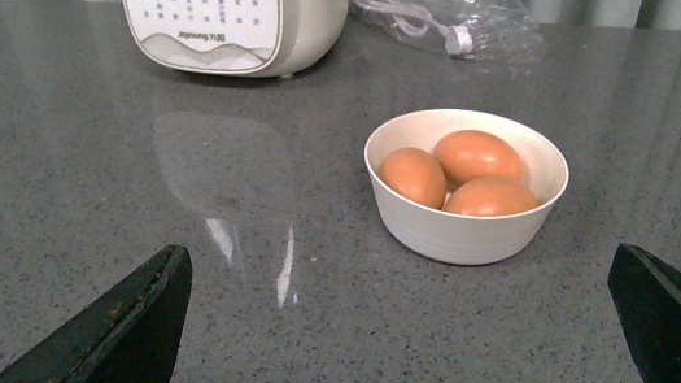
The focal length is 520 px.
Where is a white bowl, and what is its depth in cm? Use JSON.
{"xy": [449, 238], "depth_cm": 27.3}
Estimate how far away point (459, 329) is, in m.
0.254
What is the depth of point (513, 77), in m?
0.528
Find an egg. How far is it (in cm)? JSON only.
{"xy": [409, 170], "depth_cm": 30.1}
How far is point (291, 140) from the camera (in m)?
0.413
